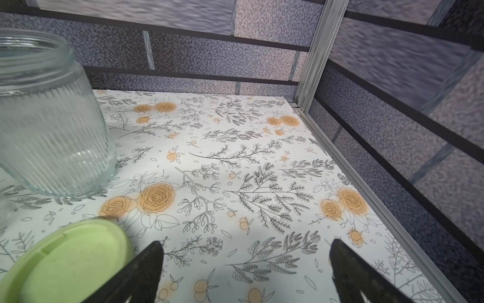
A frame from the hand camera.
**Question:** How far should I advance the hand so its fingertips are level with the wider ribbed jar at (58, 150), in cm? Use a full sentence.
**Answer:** The approach depth from the fingertips to the wider ribbed jar at (58, 150) is about 6.4 centimetres.

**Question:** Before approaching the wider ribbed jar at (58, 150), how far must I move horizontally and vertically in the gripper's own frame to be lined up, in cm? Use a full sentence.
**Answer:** The alignment correction needed for the wider ribbed jar at (58, 150) in the end effector's frame is 15.7 centimetres to the left and 2.6 centimetres up.

